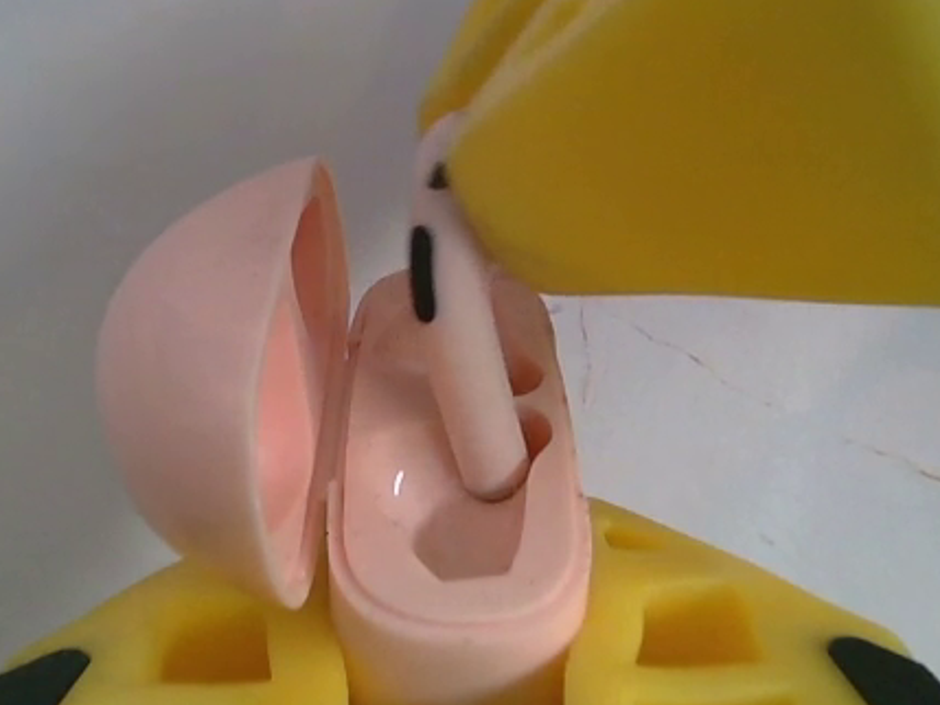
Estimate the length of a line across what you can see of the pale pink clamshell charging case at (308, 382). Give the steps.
Real span ≈ 4.3 cm
Edges: (150, 248), (581, 614)
Span in pixels = sqrt((581 - 150)^2 + (614 - 248)^2) = 565 px
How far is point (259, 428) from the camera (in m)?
0.061
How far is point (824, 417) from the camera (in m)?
0.243
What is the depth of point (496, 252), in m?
0.069
